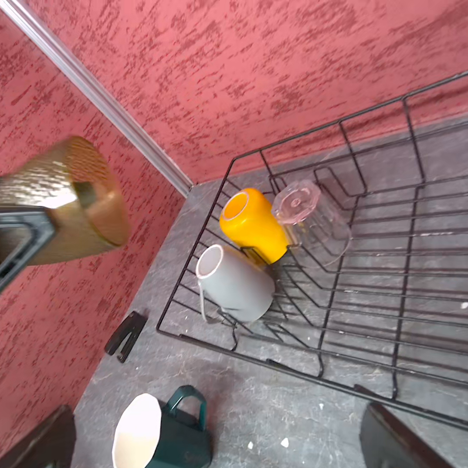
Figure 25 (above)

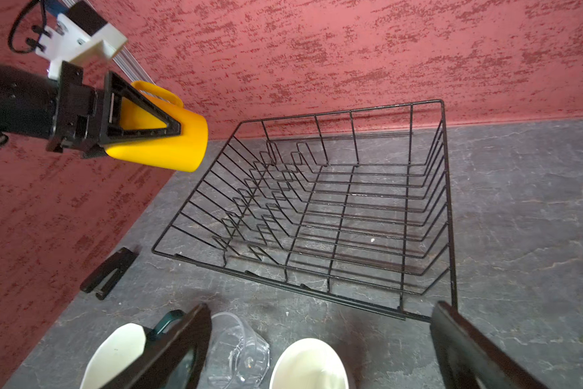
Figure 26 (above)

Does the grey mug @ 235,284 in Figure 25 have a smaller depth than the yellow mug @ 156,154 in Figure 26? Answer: No.
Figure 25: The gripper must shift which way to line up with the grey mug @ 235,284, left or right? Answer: Right.
